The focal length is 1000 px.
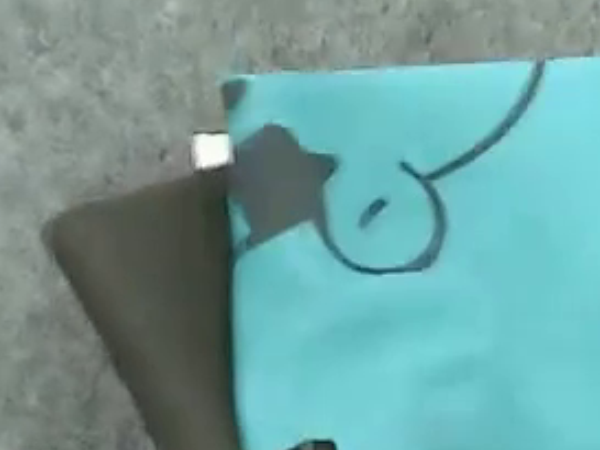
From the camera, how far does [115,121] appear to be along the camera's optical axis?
0.282 metres

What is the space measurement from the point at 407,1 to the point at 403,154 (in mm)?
96

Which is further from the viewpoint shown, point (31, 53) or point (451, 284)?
point (31, 53)

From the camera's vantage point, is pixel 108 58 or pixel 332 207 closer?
pixel 332 207

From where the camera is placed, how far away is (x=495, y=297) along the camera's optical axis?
21.8 cm

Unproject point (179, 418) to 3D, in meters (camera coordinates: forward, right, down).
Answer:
(0.230, -0.028, 0.044)

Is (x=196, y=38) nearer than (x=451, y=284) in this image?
No

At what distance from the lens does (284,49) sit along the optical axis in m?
0.301

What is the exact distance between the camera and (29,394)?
253mm

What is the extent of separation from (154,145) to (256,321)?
79 millimetres

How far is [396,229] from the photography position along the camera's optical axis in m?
0.225

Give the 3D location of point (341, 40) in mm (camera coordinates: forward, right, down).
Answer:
(306, 13, -55)

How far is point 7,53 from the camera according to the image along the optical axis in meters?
0.281

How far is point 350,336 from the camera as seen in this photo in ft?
0.702

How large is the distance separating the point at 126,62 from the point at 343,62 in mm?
63

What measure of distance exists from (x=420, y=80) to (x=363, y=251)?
5.0cm

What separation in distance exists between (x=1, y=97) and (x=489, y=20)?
14.8 cm

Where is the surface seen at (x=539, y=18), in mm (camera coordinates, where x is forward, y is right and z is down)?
(323, 77, -66)

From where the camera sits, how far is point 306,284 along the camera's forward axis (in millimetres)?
221

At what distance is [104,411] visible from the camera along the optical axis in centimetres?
25.5

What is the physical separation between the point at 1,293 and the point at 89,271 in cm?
3.1
